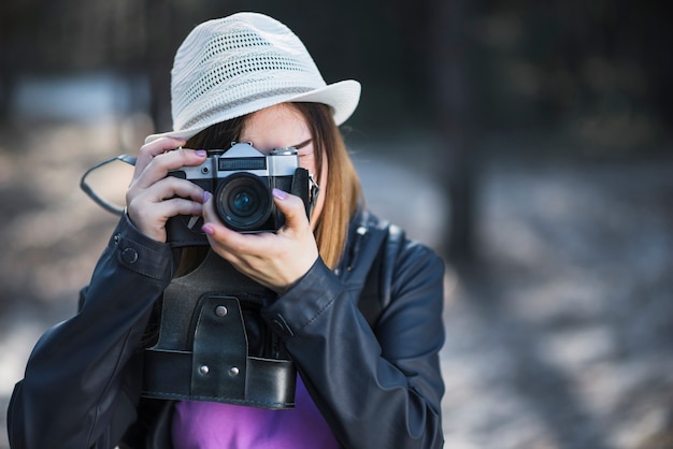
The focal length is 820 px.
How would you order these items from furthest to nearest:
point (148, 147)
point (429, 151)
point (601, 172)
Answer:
point (429, 151) > point (601, 172) > point (148, 147)

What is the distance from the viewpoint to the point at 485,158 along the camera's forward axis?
37.0ft

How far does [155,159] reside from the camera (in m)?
1.47

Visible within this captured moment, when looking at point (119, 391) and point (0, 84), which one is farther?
point (0, 84)

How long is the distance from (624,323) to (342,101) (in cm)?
400

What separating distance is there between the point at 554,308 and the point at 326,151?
4349 millimetres

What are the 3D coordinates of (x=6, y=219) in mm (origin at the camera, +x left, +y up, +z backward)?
(3317, 49, -8281)

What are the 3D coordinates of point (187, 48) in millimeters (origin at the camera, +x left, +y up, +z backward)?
(310, 366, -1713)

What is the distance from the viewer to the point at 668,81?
10602mm

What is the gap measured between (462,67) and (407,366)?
5215 millimetres

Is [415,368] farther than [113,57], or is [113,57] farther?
[113,57]

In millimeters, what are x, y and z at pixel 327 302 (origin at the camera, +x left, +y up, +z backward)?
(16, -133, -1398)

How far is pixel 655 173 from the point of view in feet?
29.4

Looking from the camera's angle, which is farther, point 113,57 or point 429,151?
point 113,57

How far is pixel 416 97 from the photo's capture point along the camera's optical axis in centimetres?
1405

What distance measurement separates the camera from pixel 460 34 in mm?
6418

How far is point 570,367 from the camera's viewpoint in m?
4.58

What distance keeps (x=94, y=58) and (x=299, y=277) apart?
941 inches

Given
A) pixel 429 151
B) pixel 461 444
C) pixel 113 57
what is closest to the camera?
pixel 461 444

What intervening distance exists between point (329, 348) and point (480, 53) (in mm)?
12002

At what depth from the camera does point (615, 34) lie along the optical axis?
421 inches

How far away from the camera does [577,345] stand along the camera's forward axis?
4.93m

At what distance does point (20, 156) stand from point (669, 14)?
913cm
